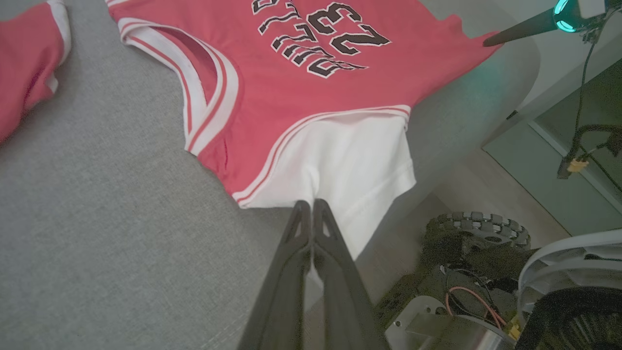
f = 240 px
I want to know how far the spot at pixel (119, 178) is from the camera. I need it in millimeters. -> 180 millimeters
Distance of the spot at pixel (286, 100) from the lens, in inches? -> 8.8 inches
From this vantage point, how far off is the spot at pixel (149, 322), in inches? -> 6.3 inches
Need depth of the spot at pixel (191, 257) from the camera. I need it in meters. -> 0.179 meters
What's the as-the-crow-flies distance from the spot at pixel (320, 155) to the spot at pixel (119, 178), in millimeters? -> 162 millimeters
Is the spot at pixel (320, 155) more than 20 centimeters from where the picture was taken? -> No
